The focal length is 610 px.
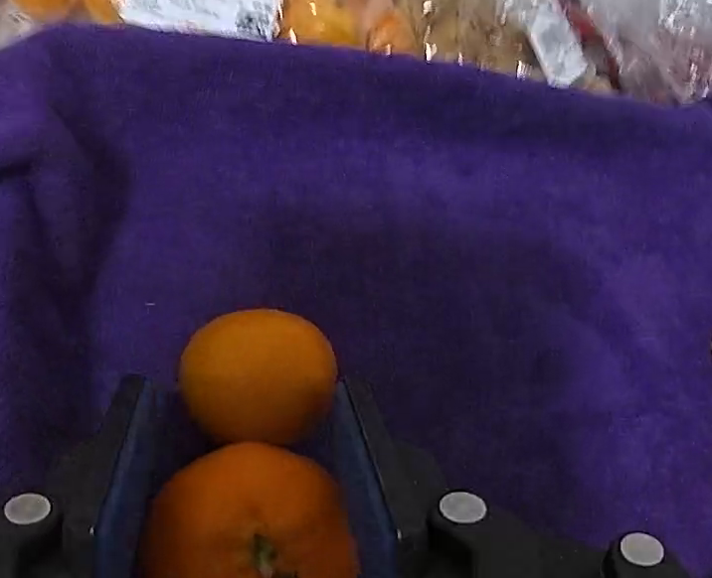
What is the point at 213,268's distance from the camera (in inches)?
6.56

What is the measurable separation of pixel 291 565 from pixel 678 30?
32.1 cm

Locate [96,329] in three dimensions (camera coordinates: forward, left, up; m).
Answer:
(0.143, 0.064, -0.011)

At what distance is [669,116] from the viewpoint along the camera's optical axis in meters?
0.258

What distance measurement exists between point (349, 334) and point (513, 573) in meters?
0.106

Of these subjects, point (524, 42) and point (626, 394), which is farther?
point (524, 42)

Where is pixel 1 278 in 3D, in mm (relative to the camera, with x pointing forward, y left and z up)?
(110, 72, 1)

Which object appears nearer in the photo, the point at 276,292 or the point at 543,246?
the point at 276,292

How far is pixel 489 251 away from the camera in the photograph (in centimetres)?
20.8

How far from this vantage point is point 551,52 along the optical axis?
0.247 metres

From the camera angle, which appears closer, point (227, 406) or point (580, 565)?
point (580, 565)

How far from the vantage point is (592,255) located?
0.228 m

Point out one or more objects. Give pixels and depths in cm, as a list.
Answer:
- orange [251,543]: 9.9 cm
- purple towel [353,196]: 19.9 cm

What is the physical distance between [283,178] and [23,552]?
0.479 feet

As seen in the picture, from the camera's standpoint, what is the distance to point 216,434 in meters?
0.126

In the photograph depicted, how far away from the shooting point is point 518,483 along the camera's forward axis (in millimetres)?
166

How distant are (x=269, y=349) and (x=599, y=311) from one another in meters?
0.139

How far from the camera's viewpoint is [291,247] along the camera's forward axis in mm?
180
